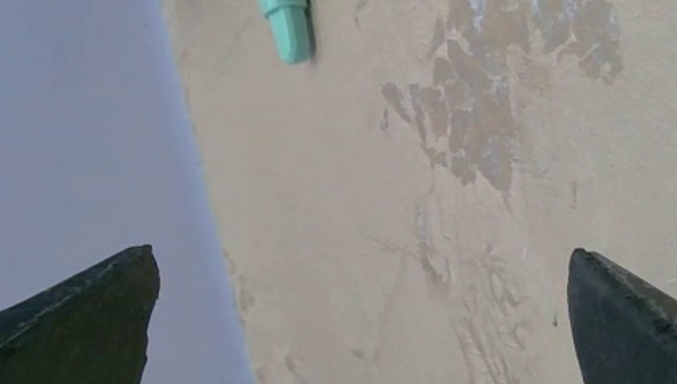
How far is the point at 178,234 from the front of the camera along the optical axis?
0.748m

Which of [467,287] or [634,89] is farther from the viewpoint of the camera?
[467,287]

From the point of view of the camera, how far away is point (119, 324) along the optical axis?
0.132 m

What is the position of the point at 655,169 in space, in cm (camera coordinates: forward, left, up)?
(25.5, -12.1, 0.9)

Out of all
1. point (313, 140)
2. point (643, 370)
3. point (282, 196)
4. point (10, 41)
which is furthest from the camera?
point (10, 41)

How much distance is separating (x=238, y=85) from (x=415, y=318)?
0.945ft

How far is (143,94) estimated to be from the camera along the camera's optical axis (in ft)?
2.569

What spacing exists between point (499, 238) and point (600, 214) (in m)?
0.067

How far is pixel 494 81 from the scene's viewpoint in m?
0.326

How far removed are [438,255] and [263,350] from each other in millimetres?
315

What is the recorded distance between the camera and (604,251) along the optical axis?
0.283m

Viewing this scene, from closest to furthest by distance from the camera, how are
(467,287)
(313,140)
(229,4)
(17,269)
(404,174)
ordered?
(467,287)
(404,174)
(313,140)
(229,4)
(17,269)

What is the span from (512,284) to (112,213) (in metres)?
0.500

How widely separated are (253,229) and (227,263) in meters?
0.095

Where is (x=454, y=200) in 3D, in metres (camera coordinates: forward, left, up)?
(0.368, -0.062, -0.004)

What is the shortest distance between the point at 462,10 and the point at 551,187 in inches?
3.93

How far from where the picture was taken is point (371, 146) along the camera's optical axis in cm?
43.2

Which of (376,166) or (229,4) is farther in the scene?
(229,4)

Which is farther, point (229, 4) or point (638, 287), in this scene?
point (229, 4)

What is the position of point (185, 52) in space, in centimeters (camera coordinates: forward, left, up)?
(73.3, 15.7, 14.5)

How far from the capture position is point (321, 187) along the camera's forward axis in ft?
1.642

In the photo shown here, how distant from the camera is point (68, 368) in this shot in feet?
0.367

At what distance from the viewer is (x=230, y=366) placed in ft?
2.371
